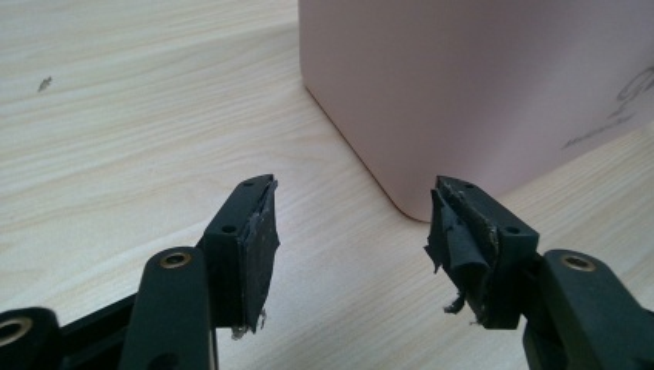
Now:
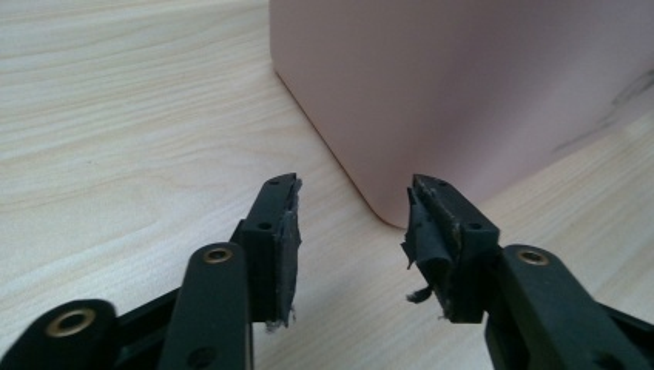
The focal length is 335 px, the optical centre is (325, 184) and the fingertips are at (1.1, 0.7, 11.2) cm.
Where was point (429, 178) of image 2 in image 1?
[453, 179]
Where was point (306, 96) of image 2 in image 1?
[333, 106]
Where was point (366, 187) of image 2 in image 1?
[389, 185]
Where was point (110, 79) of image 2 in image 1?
[164, 100]
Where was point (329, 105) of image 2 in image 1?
[354, 113]
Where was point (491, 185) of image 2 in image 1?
[507, 179]
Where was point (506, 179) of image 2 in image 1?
[522, 174]
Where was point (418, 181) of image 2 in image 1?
[443, 183]
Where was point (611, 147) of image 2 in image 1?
[635, 143]
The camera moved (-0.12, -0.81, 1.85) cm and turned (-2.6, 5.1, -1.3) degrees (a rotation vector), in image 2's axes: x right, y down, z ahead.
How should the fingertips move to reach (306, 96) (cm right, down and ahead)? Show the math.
In image 1: (333, 106)
Lens distortion: small
With the camera's turn undone = (333, 106) rotated by (2.6, -5.1, 1.3) degrees = (305, 90)
Disparity in y = 90 - 96 = -6 px, too small to triangulate
Depth by eye ~ 18.1 cm
Right of the camera = (x - centre x) * depth / focal length = (306 - 325) * 18.1 / 335 = -1.0 cm
Down from the camera = (y - centre y) * depth / focal length = (96 - 184) * 18.1 / 335 = -4.8 cm
From the fingertips = (right, down, depth) - fingertips = (-1.0, -4.8, 18.1) - (1.1, 0.7, 11.2) = (-2.1, -5.5, 6.9) cm
Between the fingers? no
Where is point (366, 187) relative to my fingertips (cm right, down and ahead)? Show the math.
In image 1: (389, 185)
Lens distortion: small
With the camera's turn undone = (389, 185) rotated by (2.6, -5.1, 1.3) degrees = (359, 171)
Disparity in y = 171 - 187 = -16 px
Pixels from centre = 171 - 184 = -13 px
Depth = (focal length * move down - pixels from centre * move ahead) / disparity = (335 * (-0.81) - (-13) * 1.85) / (-16) = (-271.35 - (-24.05)) / (-16) = -247.3 / (-16) = 15.5 cm
Right of the camera = (x - centre x) * depth / focal length = (366 - 325) * 15.5 / 335 = 1.9 cm
Down from the camera = (y - centre y) * depth / focal length = (187 - 184) * 15.5 / 335 = 0.1 cm
From the fingertips = (right, down, depth) - fingertips = (1.9, 0.1, 15.5) - (1.1, 0.7, 11.2) = (0.8, -0.6, 4.3) cm
Between the fingers? no
